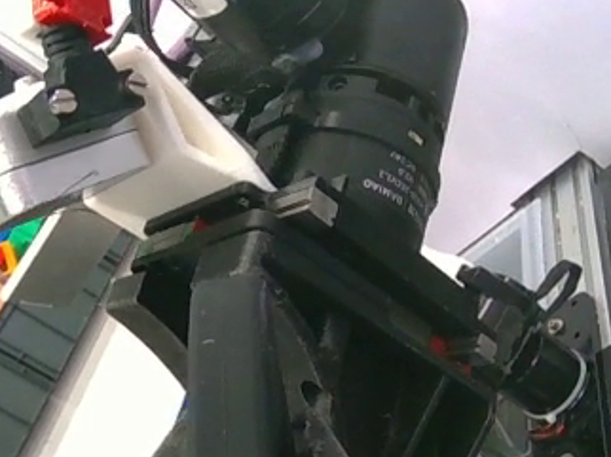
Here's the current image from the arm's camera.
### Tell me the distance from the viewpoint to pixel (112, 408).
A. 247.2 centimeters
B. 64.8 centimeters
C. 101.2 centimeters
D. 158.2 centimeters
A. 247.2 centimeters

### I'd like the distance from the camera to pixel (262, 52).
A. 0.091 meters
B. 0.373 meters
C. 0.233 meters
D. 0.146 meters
C. 0.233 meters

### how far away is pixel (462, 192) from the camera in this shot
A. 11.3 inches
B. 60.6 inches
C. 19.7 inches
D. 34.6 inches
D. 34.6 inches

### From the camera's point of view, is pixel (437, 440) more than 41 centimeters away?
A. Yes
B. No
B. No

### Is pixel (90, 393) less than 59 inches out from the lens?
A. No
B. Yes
A. No

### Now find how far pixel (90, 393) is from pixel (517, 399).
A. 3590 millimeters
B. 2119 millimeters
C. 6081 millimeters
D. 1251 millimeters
B. 2119 millimeters

